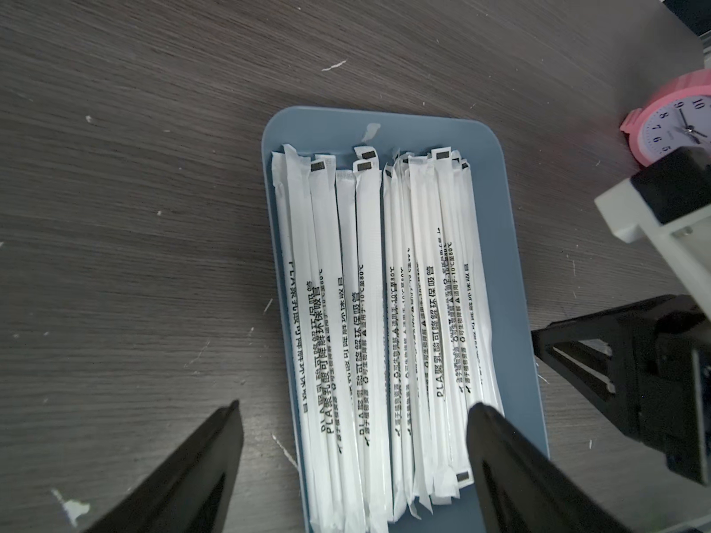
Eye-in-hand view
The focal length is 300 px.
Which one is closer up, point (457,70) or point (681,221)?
Point (681,221).

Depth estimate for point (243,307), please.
18.7 cm.

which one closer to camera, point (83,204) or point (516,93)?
Point (83,204).

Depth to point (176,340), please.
17.0 cm.

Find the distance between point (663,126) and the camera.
38.4 cm.

